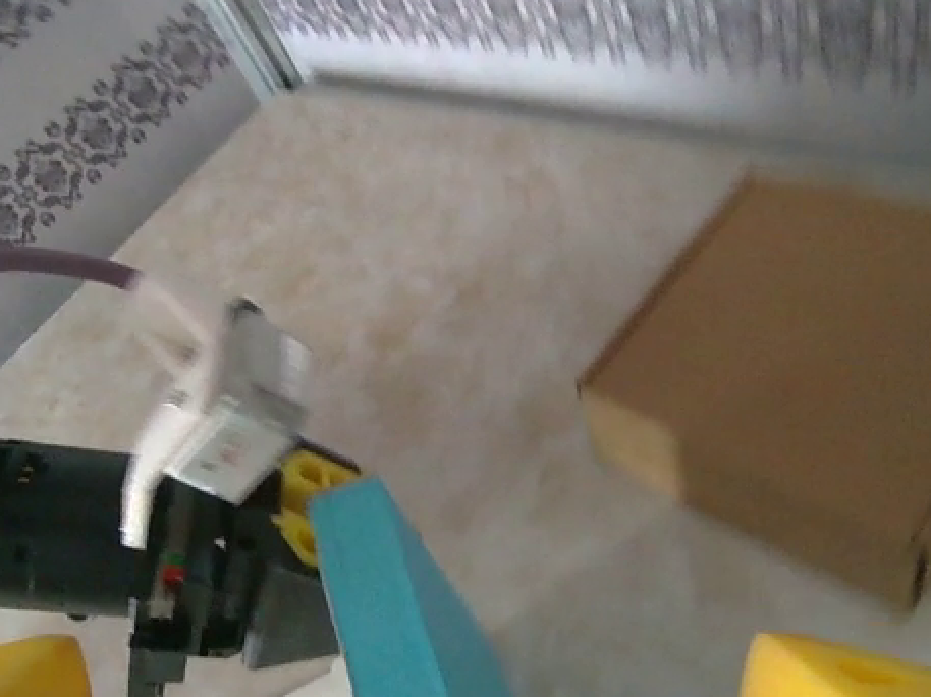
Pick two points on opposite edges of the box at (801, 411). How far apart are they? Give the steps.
Real size: about 16.1 cm
Edges: (743, 529), (905, 204)
Size in the image = sqrt((905 - 743)^2 + (529 - 204)^2) = 363 px
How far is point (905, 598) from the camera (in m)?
0.292
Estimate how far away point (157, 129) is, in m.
0.792
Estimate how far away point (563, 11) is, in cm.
53.9
